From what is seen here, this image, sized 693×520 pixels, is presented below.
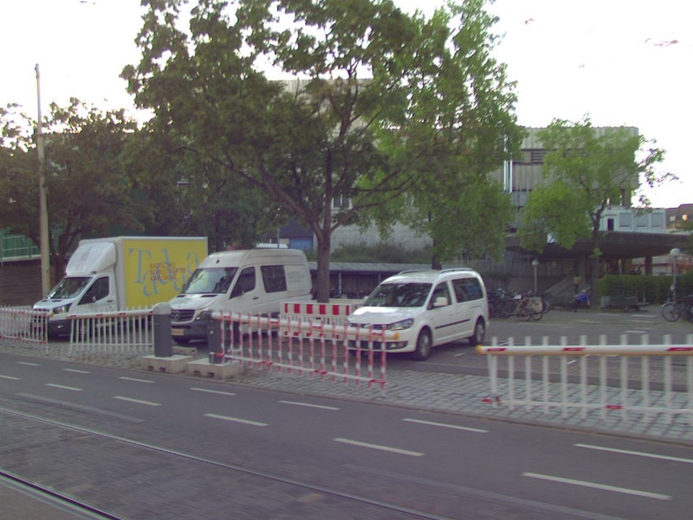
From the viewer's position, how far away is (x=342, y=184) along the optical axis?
17632 mm

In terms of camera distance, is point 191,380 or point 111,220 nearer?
point 191,380

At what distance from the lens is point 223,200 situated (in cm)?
3068

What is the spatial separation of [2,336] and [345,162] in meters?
10.6

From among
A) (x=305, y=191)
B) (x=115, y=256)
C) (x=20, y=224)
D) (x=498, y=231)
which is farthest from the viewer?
(x=498, y=231)

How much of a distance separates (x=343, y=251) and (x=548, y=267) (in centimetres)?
1698

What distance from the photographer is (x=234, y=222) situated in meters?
30.4

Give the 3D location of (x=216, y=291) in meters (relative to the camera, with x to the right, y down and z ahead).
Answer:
(-3.49, 0.81, 16.06)

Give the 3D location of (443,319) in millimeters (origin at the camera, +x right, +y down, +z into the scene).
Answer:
(2057, 1271, 13636)

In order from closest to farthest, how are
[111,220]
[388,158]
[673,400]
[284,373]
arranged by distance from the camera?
[673,400] < [284,373] < [388,158] < [111,220]

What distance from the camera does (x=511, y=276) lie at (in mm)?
50388

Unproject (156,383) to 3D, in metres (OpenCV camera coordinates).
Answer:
(-3.40, 2.16, 10.46)

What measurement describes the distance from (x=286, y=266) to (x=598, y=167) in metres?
28.6

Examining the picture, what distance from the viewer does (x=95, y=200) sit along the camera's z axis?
2697cm

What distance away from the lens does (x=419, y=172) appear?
54.4ft

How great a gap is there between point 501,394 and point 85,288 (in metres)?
14.0

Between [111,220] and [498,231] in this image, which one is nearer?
[111,220]

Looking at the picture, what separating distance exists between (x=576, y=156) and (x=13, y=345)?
32620 millimetres

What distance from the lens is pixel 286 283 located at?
18234 millimetres

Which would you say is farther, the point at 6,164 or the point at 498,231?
the point at 498,231

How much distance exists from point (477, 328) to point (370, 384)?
6483 millimetres

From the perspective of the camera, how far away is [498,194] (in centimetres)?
2952

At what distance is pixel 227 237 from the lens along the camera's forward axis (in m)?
30.7
